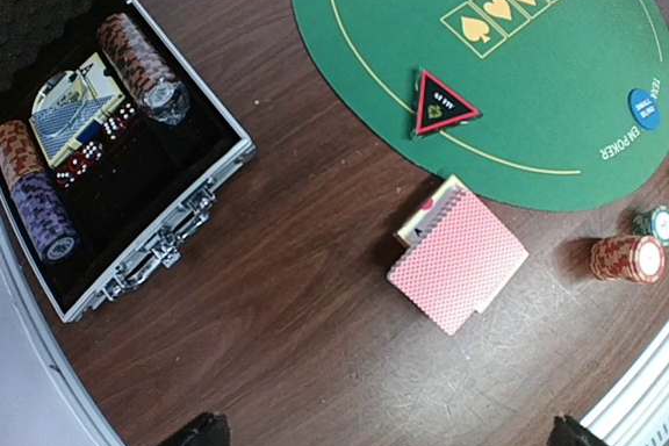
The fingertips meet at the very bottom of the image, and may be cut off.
Is the gripper pointing at the black-red triangle at pixel (x=443, y=107) tightly enough, meaning within 2 inches? no
To point the jaws dead-on at the blue marker disc at pixel (x=644, y=107), how much should they move horizontally and vertically in the gripper's frame? A rough figure will do. right 12 inches / up 3 inches
If the gripper moves 20 inches in the direction it points, is it still short of the black-red triangle at pixel (x=443, y=107), or not? no
How far ahead of the fingertips is the blue marker disc at pixel (x=644, y=107), measured along the gripper's pointing direction? A rough figure will do. 13 inches
